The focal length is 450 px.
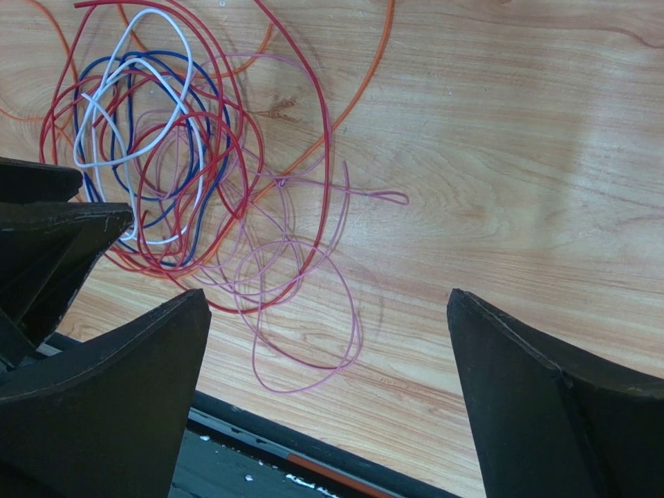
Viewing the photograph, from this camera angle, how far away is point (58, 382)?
0.237 ft

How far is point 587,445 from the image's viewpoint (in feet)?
0.223

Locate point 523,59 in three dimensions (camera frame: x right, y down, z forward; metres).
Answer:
(0.079, -0.078, 0.183)

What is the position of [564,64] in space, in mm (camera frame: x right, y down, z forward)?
(93, -74, 178)

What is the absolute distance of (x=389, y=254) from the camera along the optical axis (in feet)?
0.764

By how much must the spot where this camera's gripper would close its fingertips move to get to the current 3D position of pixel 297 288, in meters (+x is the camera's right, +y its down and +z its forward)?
(-0.018, 0.006, 0.111)

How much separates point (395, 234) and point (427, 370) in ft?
0.259

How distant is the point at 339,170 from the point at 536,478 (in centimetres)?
17.0

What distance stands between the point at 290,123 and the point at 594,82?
0.449 feet

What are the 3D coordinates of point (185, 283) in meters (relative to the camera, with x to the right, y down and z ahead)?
(-0.097, 0.023, 0.294)

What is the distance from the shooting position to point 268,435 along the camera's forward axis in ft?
1.031

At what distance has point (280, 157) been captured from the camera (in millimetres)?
239

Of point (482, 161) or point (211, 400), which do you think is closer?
point (482, 161)

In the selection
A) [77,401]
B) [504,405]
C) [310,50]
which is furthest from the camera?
[310,50]

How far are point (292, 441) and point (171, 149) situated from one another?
0.684 feet

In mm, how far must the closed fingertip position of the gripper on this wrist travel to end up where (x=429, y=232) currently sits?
90

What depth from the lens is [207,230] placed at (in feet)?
0.894

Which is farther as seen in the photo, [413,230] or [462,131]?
[413,230]

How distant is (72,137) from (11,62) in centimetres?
6.4

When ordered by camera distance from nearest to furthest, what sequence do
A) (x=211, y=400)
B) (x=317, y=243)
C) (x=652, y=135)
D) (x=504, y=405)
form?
1. (x=504, y=405)
2. (x=652, y=135)
3. (x=317, y=243)
4. (x=211, y=400)

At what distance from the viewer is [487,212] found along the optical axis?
0.681 ft

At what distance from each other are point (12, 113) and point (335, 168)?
9.57 inches

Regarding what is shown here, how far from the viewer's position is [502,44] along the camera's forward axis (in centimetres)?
18.4

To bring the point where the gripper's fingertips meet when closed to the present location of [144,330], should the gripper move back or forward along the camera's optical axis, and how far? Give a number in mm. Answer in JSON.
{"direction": "back", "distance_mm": 46}

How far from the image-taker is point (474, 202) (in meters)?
0.208

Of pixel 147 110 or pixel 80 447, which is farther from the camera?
pixel 147 110

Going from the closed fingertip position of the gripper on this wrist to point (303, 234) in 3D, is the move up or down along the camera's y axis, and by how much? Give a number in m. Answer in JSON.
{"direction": "up", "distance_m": 0.025}
